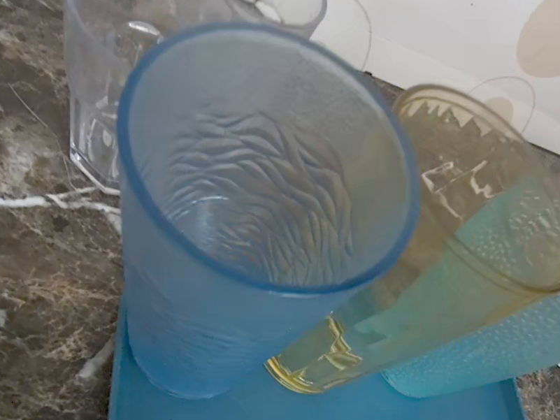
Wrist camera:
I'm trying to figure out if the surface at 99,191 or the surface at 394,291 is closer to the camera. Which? the surface at 394,291
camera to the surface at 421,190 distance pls around 6.1 inches
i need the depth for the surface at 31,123 around 10.5 inches
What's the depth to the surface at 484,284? around 6.1 inches
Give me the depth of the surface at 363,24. around 18.4 inches
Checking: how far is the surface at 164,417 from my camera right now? around 8.2 inches
